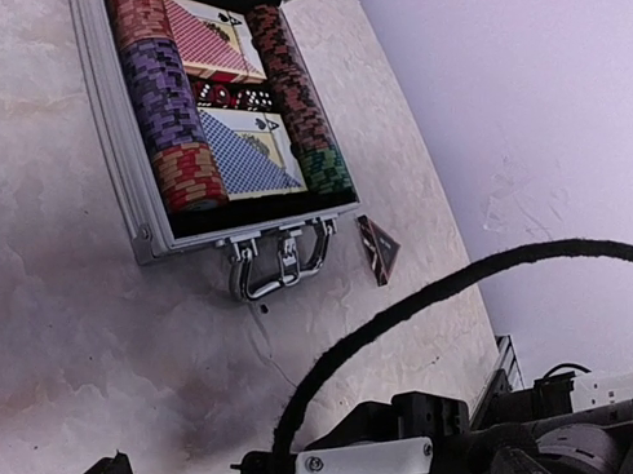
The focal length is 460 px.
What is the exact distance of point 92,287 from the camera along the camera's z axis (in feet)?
0.668

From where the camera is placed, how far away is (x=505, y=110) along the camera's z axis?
27.19 inches

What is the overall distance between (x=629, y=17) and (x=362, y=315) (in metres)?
0.636

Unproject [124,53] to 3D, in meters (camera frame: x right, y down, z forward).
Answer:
(-0.107, -0.105, 0.229)

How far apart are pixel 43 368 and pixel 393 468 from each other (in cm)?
16.0

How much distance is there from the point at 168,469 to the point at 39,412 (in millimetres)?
73

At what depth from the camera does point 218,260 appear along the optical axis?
0.911 ft

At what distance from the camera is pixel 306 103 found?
13.70 inches

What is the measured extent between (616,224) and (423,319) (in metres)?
0.410

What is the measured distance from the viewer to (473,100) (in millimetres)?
716

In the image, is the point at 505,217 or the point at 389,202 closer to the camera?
the point at 389,202

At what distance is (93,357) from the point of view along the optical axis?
192 millimetres

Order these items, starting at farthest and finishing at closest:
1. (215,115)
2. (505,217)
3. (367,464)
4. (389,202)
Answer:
(505,217) > (389,202) > (215,115) > (367,464)

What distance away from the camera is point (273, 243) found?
0.326 m

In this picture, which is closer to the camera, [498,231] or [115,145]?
[115,145]

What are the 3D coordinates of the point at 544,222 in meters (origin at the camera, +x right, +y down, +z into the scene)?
(0.378, -0.026, 0.694)

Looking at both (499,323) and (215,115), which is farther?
(499,323)

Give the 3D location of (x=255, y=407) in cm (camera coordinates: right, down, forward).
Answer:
(-3.7, 10.3, 26.1)

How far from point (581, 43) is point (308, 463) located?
0.727 metres

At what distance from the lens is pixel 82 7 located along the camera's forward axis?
0.230m

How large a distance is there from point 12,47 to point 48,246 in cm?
11.8

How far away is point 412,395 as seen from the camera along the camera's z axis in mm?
215

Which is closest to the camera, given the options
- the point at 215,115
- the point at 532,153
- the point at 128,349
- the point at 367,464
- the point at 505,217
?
the point at 367,464
